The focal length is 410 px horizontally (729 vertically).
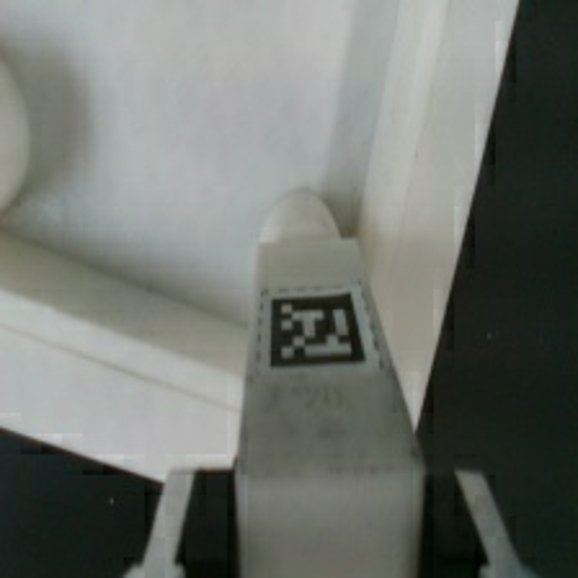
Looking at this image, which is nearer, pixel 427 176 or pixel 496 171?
pixel 427 176

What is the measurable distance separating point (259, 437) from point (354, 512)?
0.056 feet

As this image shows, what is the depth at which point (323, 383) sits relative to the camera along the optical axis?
7.6 cm

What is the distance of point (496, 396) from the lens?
0.181 meters

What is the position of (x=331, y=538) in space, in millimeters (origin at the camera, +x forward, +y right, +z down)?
(66, 6, 23)

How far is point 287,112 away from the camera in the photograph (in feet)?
0.495

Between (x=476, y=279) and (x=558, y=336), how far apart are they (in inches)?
1.69

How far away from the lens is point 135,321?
0.142 m

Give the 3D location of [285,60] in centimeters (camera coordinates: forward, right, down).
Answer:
(14.8, -0.3, -4.6)

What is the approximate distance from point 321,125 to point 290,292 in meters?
0.069

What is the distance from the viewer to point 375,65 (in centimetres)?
15.0

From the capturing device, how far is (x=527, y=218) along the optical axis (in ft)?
0.548

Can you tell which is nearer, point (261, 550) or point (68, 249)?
point (261, 550)

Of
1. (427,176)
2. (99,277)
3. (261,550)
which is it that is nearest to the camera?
(261,550)

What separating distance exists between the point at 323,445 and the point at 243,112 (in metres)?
0.100

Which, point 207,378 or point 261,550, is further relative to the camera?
point 207,378

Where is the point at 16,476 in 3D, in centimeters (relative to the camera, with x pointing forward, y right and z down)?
(17.0, -11.6, 4.5)

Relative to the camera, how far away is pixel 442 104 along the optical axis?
12.8 cm

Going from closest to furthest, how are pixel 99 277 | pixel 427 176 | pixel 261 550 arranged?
1. pixel 261 550
2. pixel 427 176
3. pixel 99 277

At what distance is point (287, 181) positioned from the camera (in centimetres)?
15.5

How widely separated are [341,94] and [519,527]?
0.479 feet

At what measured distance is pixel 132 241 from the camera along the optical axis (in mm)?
155
